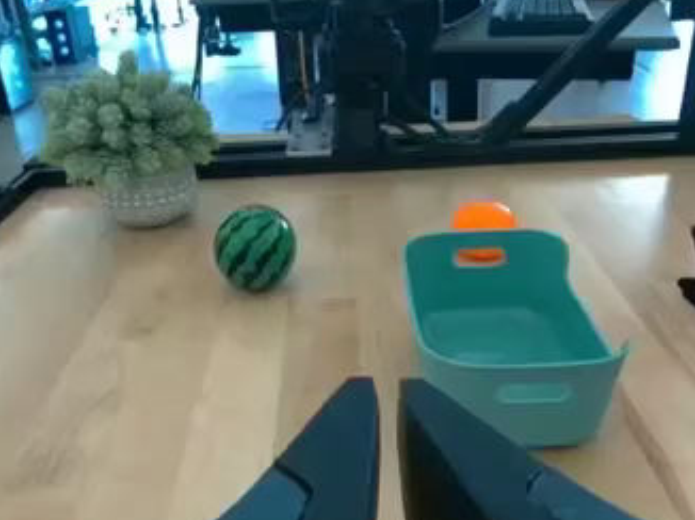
The side of the image the teal tupperware must move toward to reach the dark green striped ball is the left.
Vertical direction in the photo, the teal tupperware to the dark green striped ball: up.
